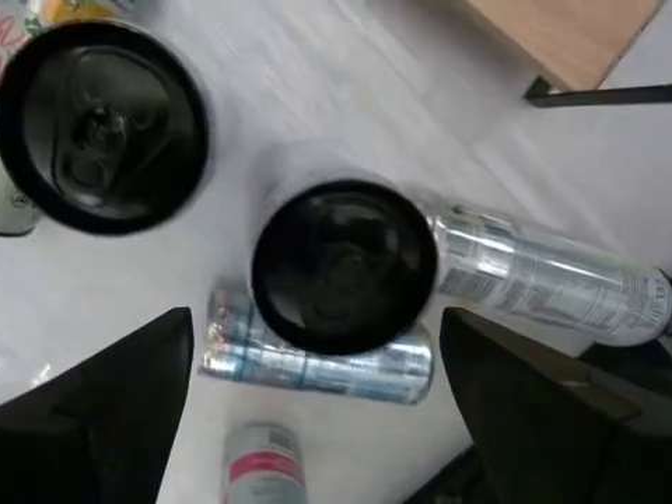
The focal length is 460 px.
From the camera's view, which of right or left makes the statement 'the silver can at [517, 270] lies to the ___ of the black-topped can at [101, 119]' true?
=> right
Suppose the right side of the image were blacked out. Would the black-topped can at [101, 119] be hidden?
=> no
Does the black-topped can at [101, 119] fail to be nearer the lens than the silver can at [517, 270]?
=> no
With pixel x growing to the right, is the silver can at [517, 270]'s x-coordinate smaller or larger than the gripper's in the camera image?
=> larger
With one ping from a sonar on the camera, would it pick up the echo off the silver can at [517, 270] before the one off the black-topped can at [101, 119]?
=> no
